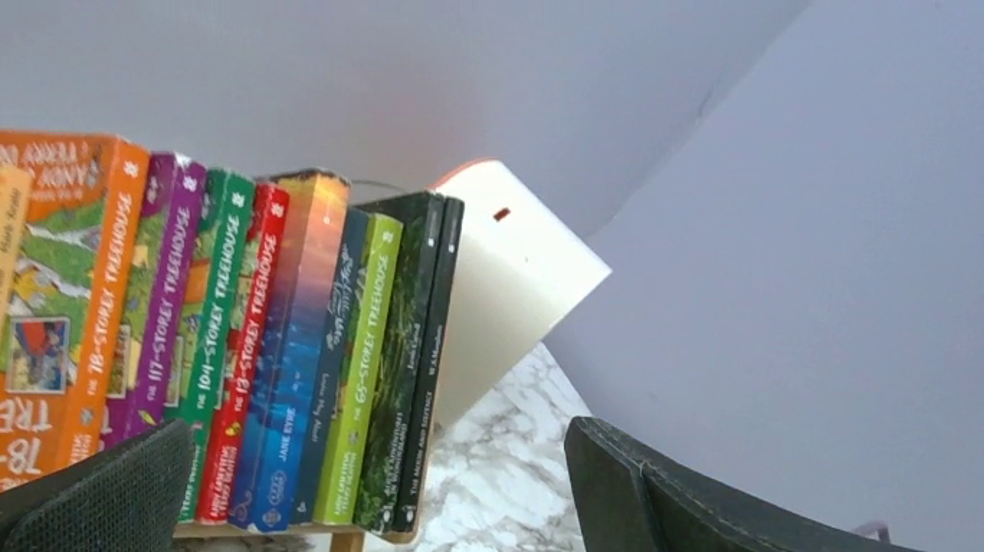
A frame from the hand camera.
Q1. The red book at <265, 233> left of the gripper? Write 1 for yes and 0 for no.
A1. 1

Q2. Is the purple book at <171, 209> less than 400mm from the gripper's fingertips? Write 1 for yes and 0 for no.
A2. 1

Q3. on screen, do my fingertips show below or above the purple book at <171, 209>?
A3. below

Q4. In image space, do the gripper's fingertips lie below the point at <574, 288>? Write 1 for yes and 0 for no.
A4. 1

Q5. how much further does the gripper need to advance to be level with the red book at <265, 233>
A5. 200mm

